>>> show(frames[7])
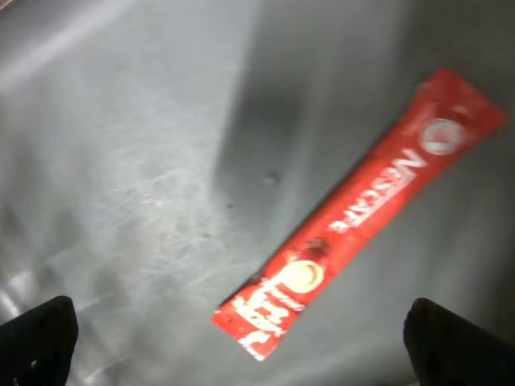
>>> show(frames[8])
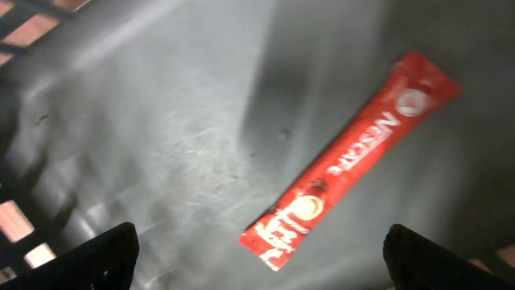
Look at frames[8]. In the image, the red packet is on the right.
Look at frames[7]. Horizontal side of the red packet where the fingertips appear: left
